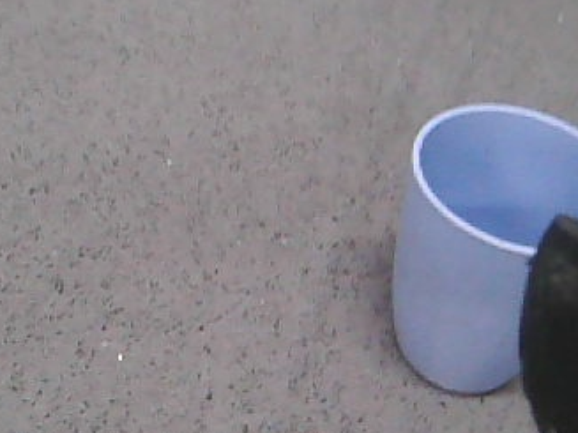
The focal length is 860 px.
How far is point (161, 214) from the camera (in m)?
0.43
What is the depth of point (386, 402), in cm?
35.9
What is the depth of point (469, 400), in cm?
36.3
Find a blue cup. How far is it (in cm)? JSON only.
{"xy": [501, 170], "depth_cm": 35.7}
